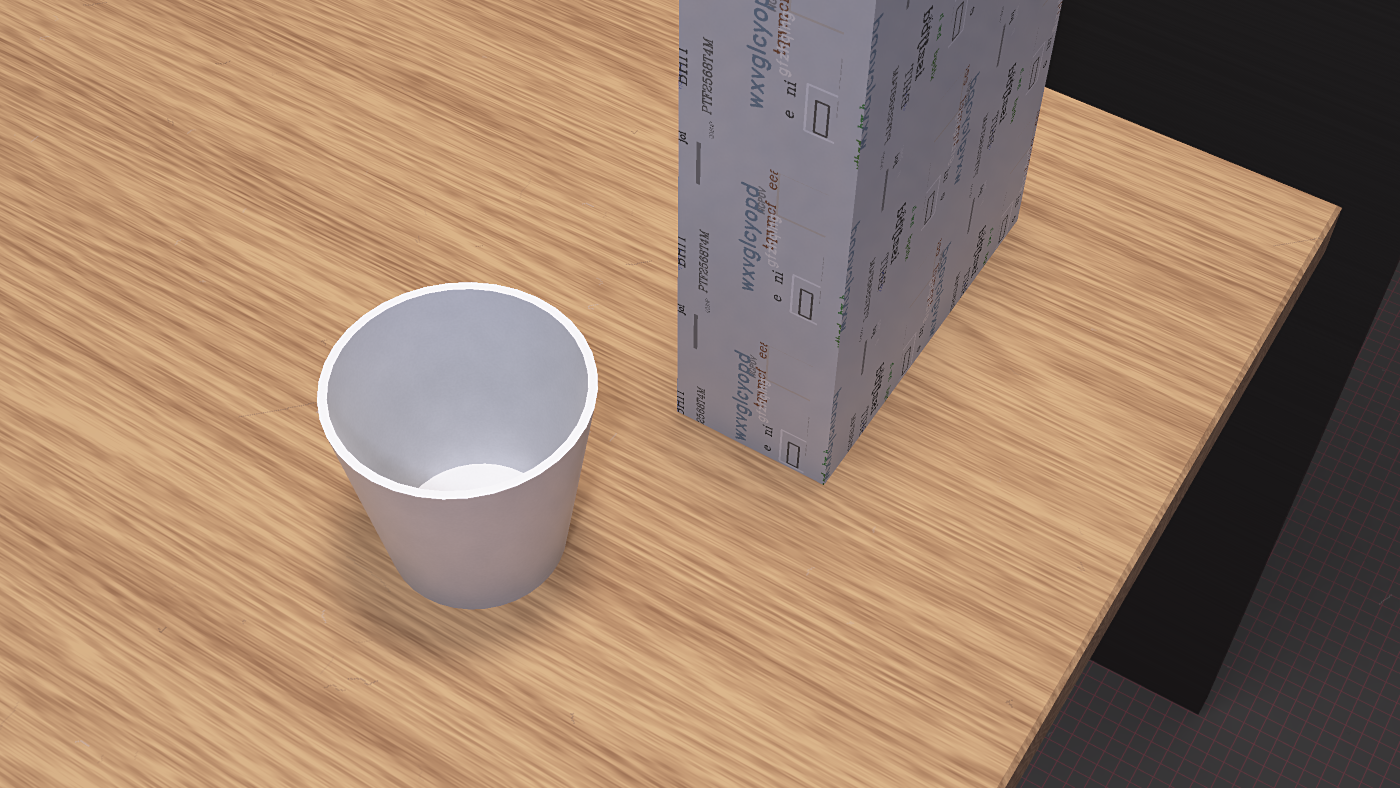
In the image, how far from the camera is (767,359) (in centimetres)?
63.7

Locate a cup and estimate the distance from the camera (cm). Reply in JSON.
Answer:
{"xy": [463, 427], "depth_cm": 65.7}

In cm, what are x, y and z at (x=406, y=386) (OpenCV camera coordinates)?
(-9.9, -0.3, 63.5)

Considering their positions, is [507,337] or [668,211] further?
[668,211]

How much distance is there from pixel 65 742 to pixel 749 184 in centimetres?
28.1

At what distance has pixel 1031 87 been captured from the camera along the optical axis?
0.682 m

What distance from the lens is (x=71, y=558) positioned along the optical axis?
647mm

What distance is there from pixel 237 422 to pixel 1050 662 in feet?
0.985

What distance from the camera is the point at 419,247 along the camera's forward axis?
0.741 m

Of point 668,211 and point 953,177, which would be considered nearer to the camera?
point 953,177

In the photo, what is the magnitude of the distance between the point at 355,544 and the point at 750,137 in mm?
205

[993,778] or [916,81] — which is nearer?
[916,81]

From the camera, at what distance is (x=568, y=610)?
63.6cm

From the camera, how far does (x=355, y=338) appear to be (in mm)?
606

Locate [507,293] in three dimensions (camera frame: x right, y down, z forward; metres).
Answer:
(-0.063, -0.033, 0.617)

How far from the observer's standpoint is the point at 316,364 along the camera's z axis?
70.3cm

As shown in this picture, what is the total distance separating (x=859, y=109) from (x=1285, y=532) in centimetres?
132.1

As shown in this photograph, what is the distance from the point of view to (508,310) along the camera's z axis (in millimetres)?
621
